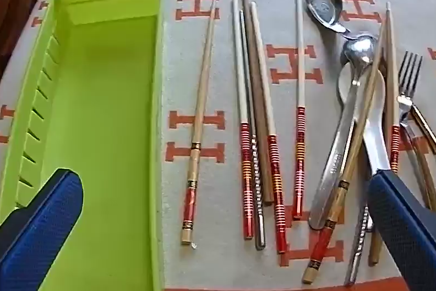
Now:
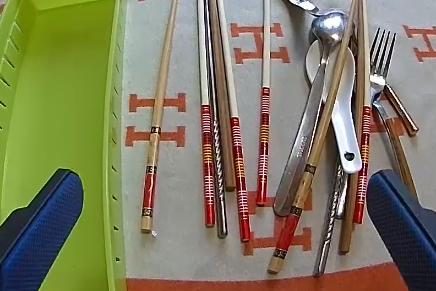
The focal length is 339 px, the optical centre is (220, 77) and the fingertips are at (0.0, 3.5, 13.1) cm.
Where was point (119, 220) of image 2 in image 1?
[160, 232]
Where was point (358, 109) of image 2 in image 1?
[387, 128]
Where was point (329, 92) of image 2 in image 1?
[360, 112]
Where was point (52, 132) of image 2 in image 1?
[90, 145]
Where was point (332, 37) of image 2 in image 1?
[363, 60]
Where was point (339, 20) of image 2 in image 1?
[369, 43]
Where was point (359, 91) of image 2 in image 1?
[389, 111]
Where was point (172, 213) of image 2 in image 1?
[211, 226]
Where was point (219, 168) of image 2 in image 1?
[258, 183]
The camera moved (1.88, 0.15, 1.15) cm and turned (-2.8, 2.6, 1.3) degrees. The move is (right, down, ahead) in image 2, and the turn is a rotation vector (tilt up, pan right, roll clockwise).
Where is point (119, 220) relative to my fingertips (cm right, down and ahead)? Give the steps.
In image 1: (160, 232)
Lens distortion: too large to triangulate
Depth ≈ 20.0 cm
Right of the camera ≈ -6.6 cm
Down from the camera ≈ 9.2 cm
Offset = (right, down, depth) − fingertips = (-6.6, 9.2, 20.0) − (0.0, 3.5, 13.1) = (-6.6, 5.7, 6.9) cm
If I closed now, would that point be between the fingertips? no
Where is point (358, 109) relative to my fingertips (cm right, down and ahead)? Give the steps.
In image 1: (387, 128)
Lens distortion: too large to triangulate
Depth ≈ 24.2 cm
Right of the camera ≈ 10.5 cm
Down from the camera ≈ 2.4 cm
Offset = (right, down, depth) − fingertips = (10.5, 2.4, 24.2) − (0.0, 3.5, 13.1) = (10.5, -1.1, 11.1) cm
If I closed now, would that point be between the fingertips? no
